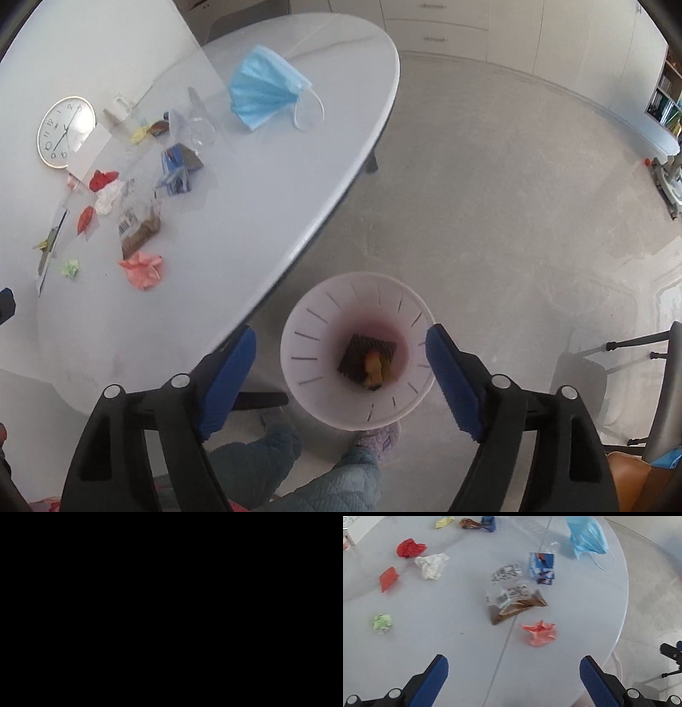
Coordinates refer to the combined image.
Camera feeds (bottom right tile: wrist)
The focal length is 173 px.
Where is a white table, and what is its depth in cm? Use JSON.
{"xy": [466, 691], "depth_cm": 24.3}
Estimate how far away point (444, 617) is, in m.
0.300
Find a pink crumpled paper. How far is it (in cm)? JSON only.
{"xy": [540, 632], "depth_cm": 27.5}
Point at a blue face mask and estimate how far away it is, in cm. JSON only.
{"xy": [586, 537], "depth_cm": 33.2}
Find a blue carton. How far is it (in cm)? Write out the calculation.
Location: (542, 568)
Edges: (528, 568), (553, 568)
Span in the image = 553 − 528 = 25 px
Actual span ≈ 5.0 cm
Depth = focal length × actual span ÷ span in the image = 173 × 5.0 ÷ 25 = 34.6 cm
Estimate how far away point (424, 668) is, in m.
0.255
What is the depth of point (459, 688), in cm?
24.4
